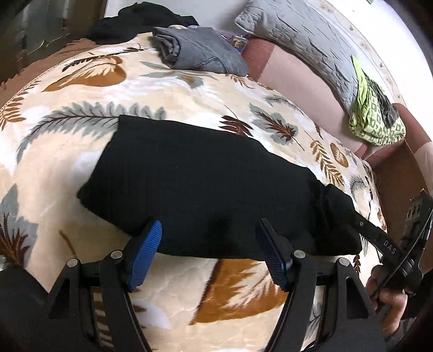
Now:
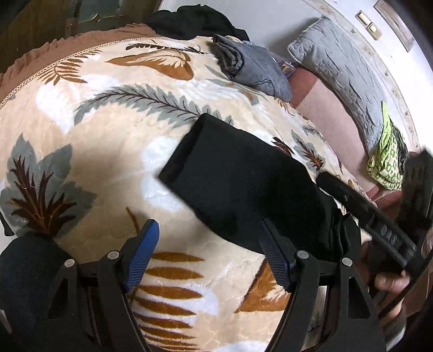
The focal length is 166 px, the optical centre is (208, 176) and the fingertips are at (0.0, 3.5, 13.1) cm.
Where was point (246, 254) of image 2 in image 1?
[189, 261]
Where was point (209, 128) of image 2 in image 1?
[124, 130]
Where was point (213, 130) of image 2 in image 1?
[129, 130]
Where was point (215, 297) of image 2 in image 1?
[160, 310]
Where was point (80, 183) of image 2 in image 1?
[26, 217]
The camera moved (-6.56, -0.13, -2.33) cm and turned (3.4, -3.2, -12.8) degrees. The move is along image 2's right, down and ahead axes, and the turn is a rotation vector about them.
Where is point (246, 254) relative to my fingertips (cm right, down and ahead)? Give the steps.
In image 1: (189, 261)
Lens distortion: too large to triangulate
Depth by eye ≈ 15.4 cm
Right of the camera ≈ 3.9 cm
Down from the camera ≈ 8.0 cm
From the fingertips = (right, down, depth) - fingertips = (3.9, 8.0, 15.4) - (0.0, 3.5, 13.1) = (3.9, 4.5, 2.3) cm
Between the fingers? no
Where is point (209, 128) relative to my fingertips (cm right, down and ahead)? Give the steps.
In image 1: (124, 130)
Lens distortion: too large to triangulate
Depth by eye ≈ 17.2 cm
Right of the camera = (x - centre x) * depth / focal length = (209 - 208) * 17.2 / 166 = 0.1 cm
Down from the camera = (y - centre y) * depth / focal length = (128 - 176) * 17.2 / 166 = -5.0 cm
From the fingertips = (right, down, depth) - fingertips = (0.1, -5.0, 17.2) - (0.0, 3.5, 13.1) = (0.1, -8.5, 4.1) cm
Between the fingers? no
